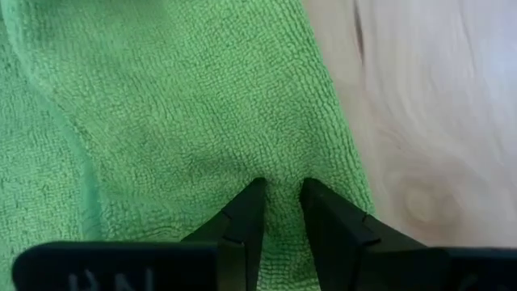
the cloth located at column 202, row 105 approach depth from the jaw tips	1.1 centimeters
the green towel located at column 282, row 171 target offset from the gripper tips	left: 0.1 centimeters, up: 1.0 centimeters, back: 0.0 centimeters
the cloth located at column 202, row 105 lateral offset from the jaws	left: 3.4 centimeters
